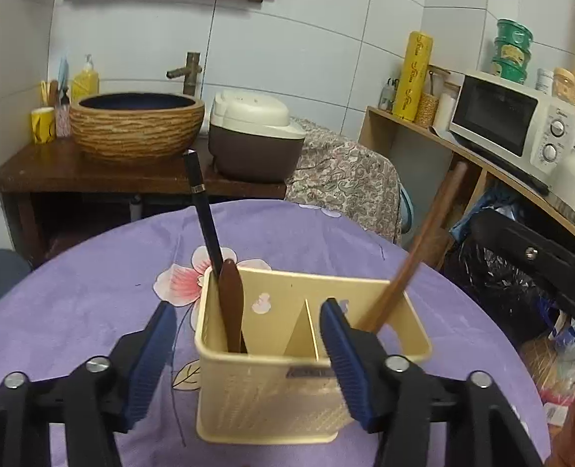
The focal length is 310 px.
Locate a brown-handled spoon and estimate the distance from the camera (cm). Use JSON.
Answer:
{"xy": [231, 306], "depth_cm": 17.4}

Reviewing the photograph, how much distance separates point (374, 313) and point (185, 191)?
0.561 metres

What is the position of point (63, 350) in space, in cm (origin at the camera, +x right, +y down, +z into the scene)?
(-22.8, 12.6, 23.4)

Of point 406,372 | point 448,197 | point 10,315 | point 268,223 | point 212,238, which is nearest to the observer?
point 406,372

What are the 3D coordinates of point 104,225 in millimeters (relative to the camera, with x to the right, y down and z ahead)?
(-589, -24, 858)

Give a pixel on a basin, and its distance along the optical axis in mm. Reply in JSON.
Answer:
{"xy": [135, 128], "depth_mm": 583}

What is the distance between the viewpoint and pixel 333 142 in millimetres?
805

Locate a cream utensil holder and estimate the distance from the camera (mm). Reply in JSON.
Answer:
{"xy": [296, 386], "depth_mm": 159}

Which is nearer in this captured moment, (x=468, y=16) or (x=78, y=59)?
(x=78, y=59)

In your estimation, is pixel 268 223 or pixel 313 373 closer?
pixel 313 373

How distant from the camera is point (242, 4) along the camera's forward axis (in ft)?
2.725

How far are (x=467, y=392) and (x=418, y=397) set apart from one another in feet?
0.056

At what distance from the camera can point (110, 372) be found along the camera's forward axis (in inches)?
2.64

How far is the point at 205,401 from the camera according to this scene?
0.562ft

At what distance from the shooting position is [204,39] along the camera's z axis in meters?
0.863

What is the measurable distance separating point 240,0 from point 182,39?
0.251 meters

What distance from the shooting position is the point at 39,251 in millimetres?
630

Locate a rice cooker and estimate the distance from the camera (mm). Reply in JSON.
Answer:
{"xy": [254, 143], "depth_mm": 636}

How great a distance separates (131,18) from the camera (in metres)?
0.730

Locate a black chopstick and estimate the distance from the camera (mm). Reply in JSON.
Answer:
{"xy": [203, 217], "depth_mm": 170}

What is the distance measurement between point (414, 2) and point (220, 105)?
1.105 m

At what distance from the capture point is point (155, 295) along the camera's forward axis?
1.112 feet
